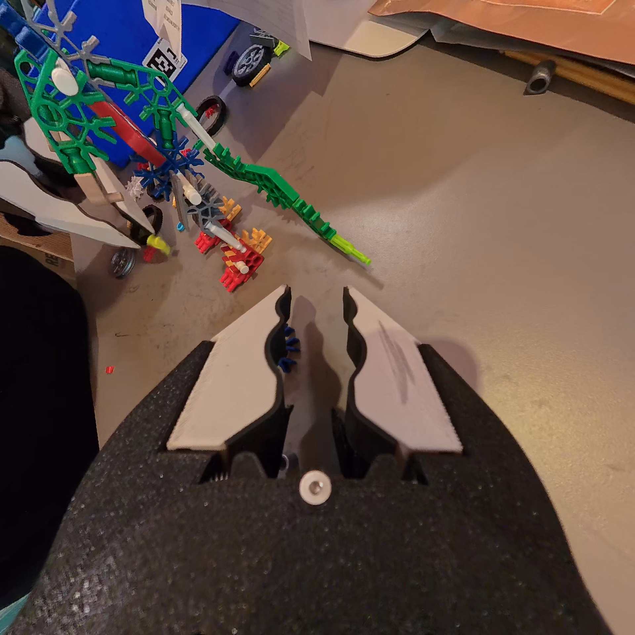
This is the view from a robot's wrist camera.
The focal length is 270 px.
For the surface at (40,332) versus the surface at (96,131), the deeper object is the surface at (40,332).
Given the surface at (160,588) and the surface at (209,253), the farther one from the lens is the surface at (209,253).
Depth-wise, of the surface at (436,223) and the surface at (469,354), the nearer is the surface at (469,354).
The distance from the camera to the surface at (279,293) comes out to 12.2cm.
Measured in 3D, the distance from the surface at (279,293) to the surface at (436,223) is 9.4cm.
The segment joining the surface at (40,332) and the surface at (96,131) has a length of 23.4cm.
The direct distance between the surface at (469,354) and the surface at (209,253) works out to 20.7cm.
